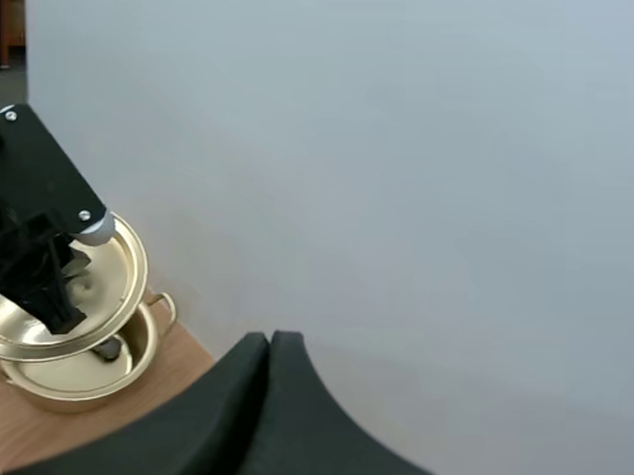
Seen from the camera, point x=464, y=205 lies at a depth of 15 in.
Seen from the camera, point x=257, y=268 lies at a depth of 22 in.
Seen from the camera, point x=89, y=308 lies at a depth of 18 in.
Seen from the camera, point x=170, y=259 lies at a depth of 26 in.
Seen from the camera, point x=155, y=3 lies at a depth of 20 in.
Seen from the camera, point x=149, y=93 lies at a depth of 22 in.
